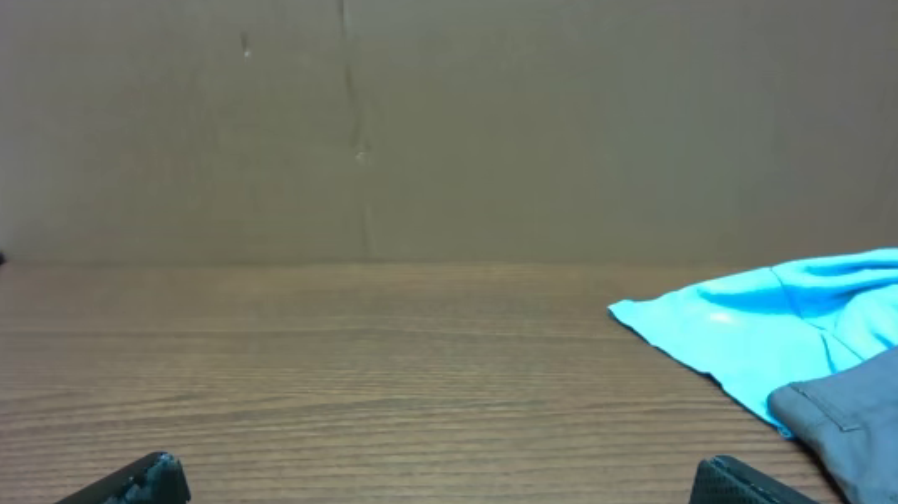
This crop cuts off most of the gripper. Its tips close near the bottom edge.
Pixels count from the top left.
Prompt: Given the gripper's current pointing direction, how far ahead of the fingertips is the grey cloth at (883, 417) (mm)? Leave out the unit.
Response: 191

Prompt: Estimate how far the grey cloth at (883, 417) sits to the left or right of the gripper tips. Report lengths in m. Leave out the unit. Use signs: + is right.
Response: 0.267

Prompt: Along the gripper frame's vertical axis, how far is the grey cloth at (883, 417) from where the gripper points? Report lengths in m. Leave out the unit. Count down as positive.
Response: 0.136

